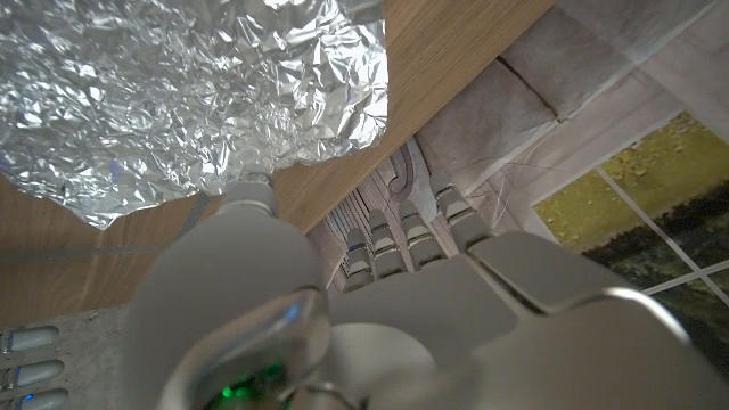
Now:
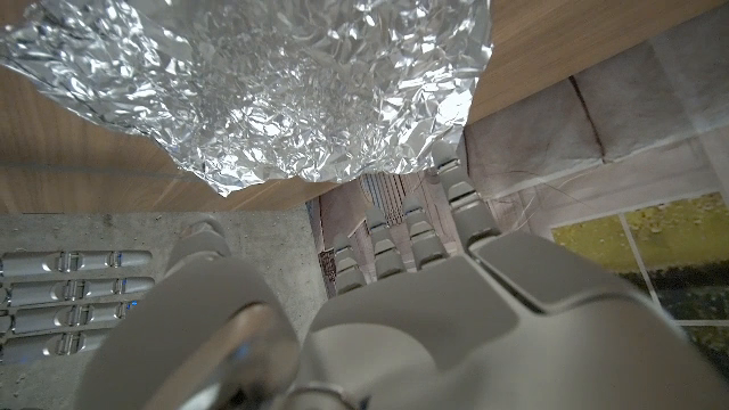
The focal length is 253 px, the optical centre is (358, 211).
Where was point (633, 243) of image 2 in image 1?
[624, 193]
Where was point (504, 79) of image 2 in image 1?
[433, 66]
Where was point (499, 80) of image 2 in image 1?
[429, 67]
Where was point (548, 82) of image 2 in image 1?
[479, 66]
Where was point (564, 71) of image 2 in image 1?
[490, 49]
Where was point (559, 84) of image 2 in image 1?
[491, 67]
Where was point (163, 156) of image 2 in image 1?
[62, 221]
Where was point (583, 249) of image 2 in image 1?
[574, 218]
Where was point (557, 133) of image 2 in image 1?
[505, 111]
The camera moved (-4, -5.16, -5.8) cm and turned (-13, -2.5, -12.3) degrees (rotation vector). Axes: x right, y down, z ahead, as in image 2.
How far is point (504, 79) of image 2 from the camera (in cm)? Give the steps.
Match in image 1: (433, 66)
Lens distortion: small, but non-square pixels can throw off triangulation
Depth by eye ≈ 32.8 cm
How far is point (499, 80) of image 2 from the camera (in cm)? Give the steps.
Match in image 1: (429, 67)
Lens distortion: small, but non-square pixels can throw off triangulation
Depth by eye ≈ 32.8 cm
